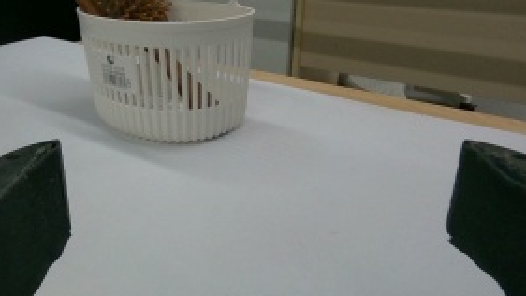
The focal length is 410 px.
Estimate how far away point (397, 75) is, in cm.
140.6
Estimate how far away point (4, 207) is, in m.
0.069
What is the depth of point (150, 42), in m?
0.299
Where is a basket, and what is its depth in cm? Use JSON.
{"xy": [167, 66], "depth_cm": 31.0}
